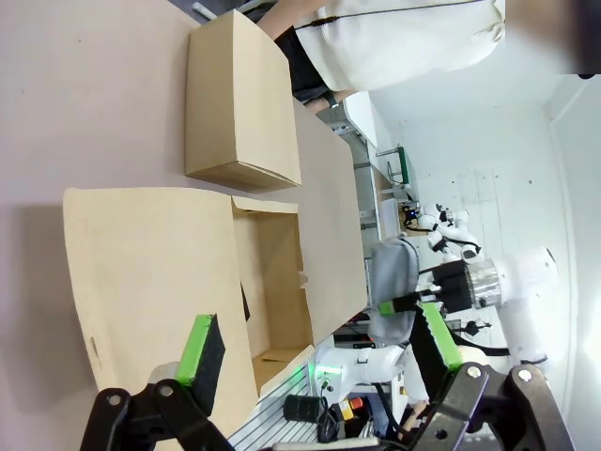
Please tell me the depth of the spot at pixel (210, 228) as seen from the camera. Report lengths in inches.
13.3 in
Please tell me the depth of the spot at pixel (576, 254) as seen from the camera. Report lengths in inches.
107.5 in
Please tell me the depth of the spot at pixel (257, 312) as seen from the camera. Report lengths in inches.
21.9 in
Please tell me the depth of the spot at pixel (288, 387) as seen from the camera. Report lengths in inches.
34.7 in
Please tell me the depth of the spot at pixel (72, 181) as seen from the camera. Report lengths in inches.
11.0 in
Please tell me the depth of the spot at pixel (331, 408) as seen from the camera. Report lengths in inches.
40.1 in
